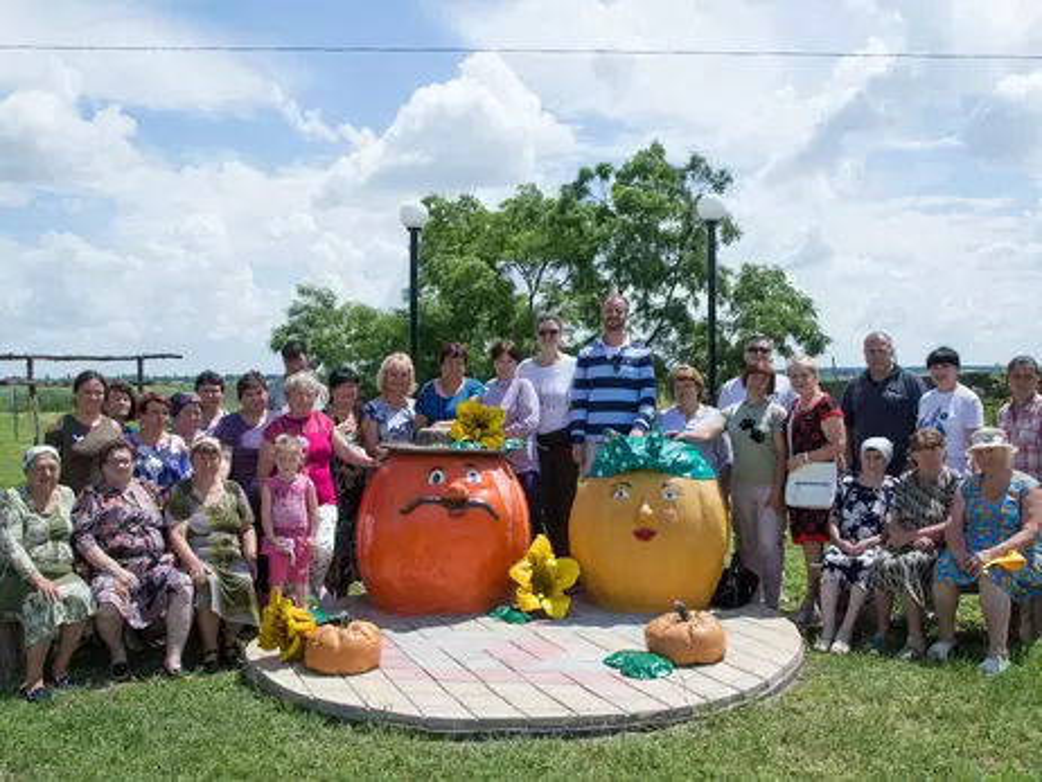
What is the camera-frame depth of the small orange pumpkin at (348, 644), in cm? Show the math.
Opposite edges: (304, 647), (382, 647)
Actual span across the line of sight ~ 38.6 cm
Span in pixels = 382 - 304 = 78 px
Focal length ~ 1080 px
Depth = focal length * actual span / span in pixels = 1080 * 38.6 / 78 = 534.5 cm
